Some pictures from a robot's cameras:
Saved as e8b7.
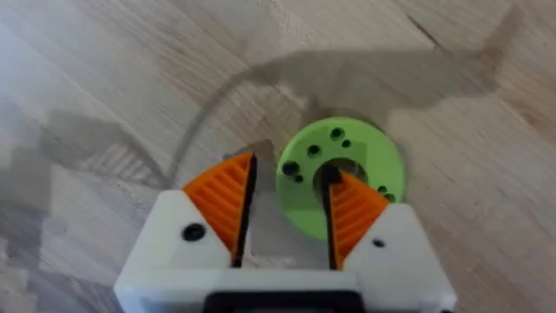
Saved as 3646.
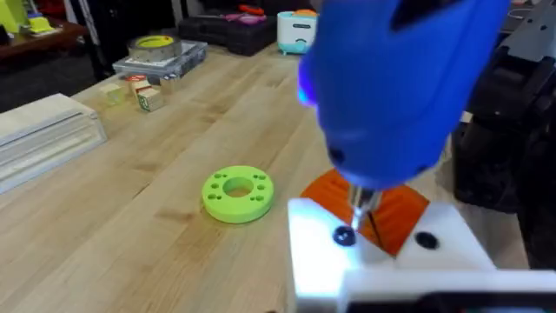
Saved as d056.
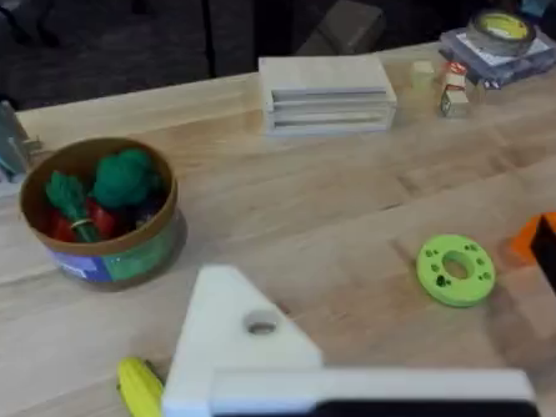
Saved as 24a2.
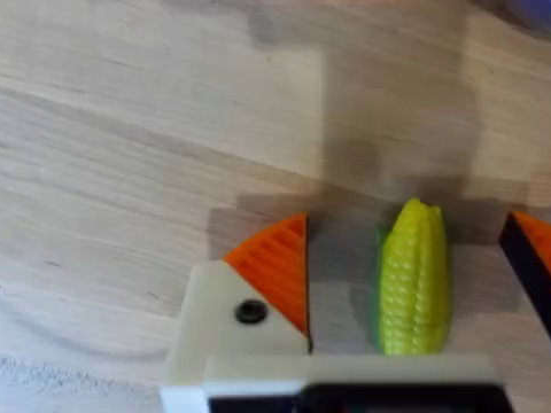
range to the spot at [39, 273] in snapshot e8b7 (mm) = 273
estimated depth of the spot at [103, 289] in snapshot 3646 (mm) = 304
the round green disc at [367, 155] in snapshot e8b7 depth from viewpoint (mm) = 209
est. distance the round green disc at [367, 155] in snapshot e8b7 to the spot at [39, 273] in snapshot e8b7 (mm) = 290
